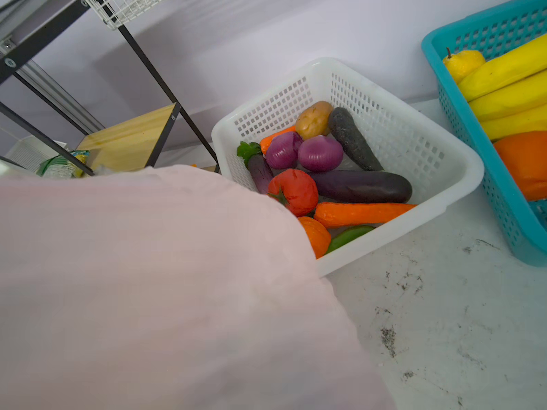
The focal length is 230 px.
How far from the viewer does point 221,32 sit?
424 mm

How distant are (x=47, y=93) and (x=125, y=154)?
1.493 ft

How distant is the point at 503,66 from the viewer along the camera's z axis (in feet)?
0.917

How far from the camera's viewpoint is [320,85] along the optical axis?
455 mm

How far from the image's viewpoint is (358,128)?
1.331 ft

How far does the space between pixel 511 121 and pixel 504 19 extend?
16.1 cm

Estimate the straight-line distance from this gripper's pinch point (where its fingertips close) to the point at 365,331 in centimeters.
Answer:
25.0

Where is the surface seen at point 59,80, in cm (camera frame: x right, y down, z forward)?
(-57.9, -31.7, 56.9)

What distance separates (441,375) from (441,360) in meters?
0.013

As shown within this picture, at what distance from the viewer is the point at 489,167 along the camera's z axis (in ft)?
0.779

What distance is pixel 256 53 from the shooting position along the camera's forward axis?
0.447 m

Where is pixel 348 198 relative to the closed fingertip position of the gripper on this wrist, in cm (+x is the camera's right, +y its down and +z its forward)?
(11.7, -5.8, 25.1)

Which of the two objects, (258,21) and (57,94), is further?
(57,94)

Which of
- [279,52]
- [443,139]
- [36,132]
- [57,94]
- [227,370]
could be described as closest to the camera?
[227,370]

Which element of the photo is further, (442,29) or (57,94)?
(57,94)

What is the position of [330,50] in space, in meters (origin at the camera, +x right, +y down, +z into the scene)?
(0.102, -0.267, 0.424)

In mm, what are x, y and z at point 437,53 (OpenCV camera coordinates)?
(249, -219, 367)

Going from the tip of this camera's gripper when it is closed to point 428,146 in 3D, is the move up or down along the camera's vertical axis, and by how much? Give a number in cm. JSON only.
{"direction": "up", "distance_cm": 11.4}

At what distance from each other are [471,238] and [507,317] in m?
0.084

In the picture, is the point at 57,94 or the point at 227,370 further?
the point at 57,94

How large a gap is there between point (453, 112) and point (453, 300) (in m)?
0.210

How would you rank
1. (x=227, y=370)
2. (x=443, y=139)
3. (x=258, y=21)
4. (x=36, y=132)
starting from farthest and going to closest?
(x=258, y=21) > (x=443, y=139) > (x=36, y=132) > (x=227, y=370)

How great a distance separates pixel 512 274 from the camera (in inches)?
10.89

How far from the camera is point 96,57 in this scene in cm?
50.2

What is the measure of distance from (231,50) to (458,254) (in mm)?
488

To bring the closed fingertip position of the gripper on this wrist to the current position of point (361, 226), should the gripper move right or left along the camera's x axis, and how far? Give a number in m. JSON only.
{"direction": "right", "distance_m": 0.132}

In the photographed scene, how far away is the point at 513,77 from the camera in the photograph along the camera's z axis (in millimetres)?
279
